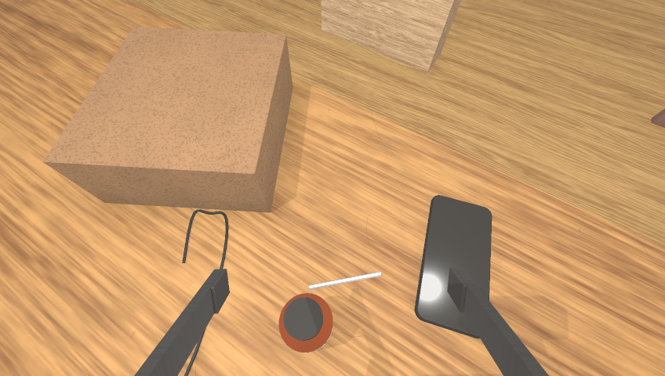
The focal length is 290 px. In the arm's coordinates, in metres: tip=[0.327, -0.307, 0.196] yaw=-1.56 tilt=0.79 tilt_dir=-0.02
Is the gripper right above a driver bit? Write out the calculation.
Driver bit: pixel (344, 280)
Going straight down, the gripper lands at: (331, 318)
Error right in the image ≈ 0.014 m
Error up in the image ≈ 0.039 m
Image right, in the arm's axes = (cos(yaw), sin(yaw)) = (cos(-1.56), sin(-1.56)) = (0.011, -1.000)
Image up, in the arm's axes = (-sin(yaw), cos(yaw)) = (1.000, 0.011)
Move = error right · image right + error up · image up = 0.014 · (0.011, -1.000) + 0.039 · (1.000, 0.011) = (0.039, -0.014) m
Target = tip + move = (0.327, -0.307) + (0.039, -0.014) = (0.366, -0.321) m
Distance to move = √(0.039² + (-0.014)²) = 0.041 m
Lined up (within 0.02 m)? 0.041 ≥ 0.02, so no
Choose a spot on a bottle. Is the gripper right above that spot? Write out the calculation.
Bottle: pixel (306, 323)
Going straight down, the gripper lands at: (331, 318)
Error right in the image ≈ -0.020 m
Error up in the image ≈ -0.013 m
Image right, in the arm's axes = (cos(yaw), sin(yaw)) = (cos(-1.56), sin(-1.56)) = (0.011, -1.000)
Image up, in the arm's axes = (-sin(yaw), cos(yaw)) = (1.000, 0.011)
Move = error right · image right + error up · image up = -0.020 · (0.011, -1.000) + (-0.013) · (1.000, 0.011) = (-0.013, 0.020) m
Target = tip + move = (0.327, -0.307) + (-0.013, 0.020) = (0.314, -0.287) m
Distance to move = √((-0.013)² + 0.020²) = 0.024 m
Lined up (within 0.02 m)? 0.024 ≥ 0.02, so no
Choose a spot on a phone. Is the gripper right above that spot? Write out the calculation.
Phone: pixel (452, 246)
Going straight down, the gripper lands at: (331, 318)
Error right in the image ≈ 0.147 m
Error up in the image ≈ 0.079 m
Image right, in the arm's axes = (cos(yaw), sin(yaw)) = (cos(-1.56), sin(-1.56)) = (0.011, -1.000)
Image up, in the arm's axes = (-sin(yaw), cos(yaw)) = (1.000, 0.011)
Move = error right · image right + error up · image up = 0.147 · (0.011, -1.000) + 0.079 · (1.000, 0.011) = (0.081, -0.146) m
Target = tip + move = (0.327, -0.307) + (0.081, -0.146) = (0.408, -0.453) m
Distance to move = √(0.081² + (-0.146)²) = 0.167 m
Lined up (within 0.02 m)? 0.167 ≥ 0.02, so no
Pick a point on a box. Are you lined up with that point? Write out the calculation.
Box: pixel (183, 121)
Going straight down, the gripper lands at: (331, 318)
Error right in the image ≈ -0.169 m
Error up in the image ≈ 0.193 m
Image right, in the arm's axes = (cos(yaw), sin(yaw)) = (cos(-1.56), sin(-1.56)) = (0.011, -1.000)
Image up, in the arm's axes = (-sin(yaw), cos(yaw)) = (1.000, 0.011)
Move = error right · image right + error up · image up = -0.169 · (0.011, -1.000) + 0.193 · (1.000, 0.011) = (0.191, 0.171) m
Target = tip + move = (0.327, -0.307) + (0.191, 0.171) = (0.518, -0.136) m
Distance to move = √(0.191² + 0.171²) = 0.256 m
Lined up (within 0.02 m)? 0.256 ≥ 0.02, so no
